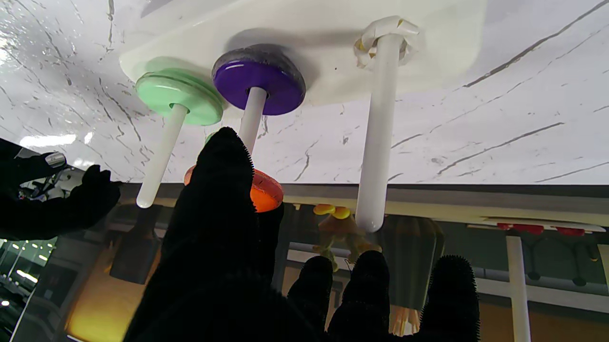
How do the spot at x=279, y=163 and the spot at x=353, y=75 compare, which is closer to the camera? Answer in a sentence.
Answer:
The spot at x=353, y=75 is the nearer one.
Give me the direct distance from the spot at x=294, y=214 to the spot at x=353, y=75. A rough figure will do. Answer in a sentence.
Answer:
The distance is about 57 centimetres.
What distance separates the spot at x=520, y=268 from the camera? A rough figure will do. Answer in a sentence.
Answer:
That's 46 centimetres.
